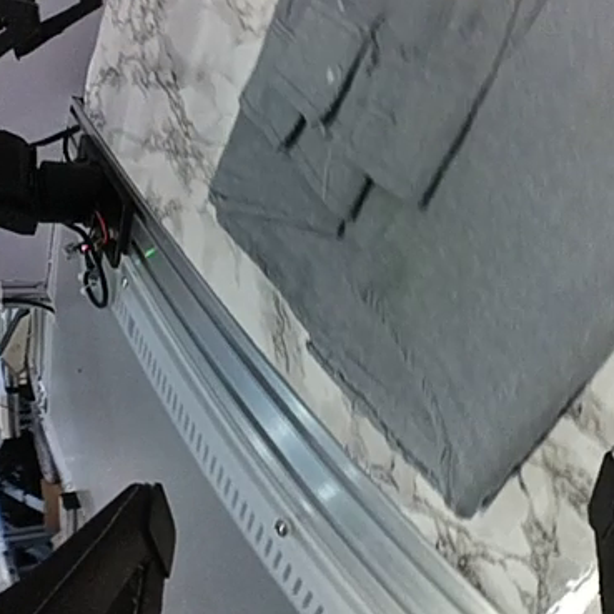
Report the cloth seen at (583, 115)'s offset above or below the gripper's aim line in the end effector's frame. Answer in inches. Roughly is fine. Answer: You'd move 2 in up.
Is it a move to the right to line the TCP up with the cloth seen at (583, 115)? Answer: Yes.
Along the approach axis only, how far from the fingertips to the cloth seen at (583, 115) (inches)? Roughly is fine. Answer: Around 4 in forward.
